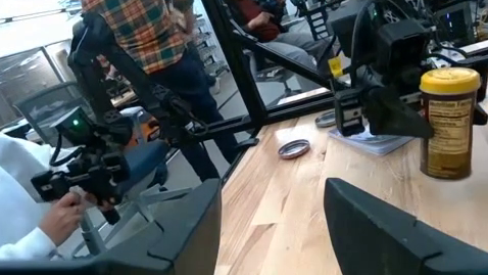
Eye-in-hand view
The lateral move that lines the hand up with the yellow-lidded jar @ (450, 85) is one hundred eighty-five millimetres to the right.
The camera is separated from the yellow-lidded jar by three hundred eleven millimetres.
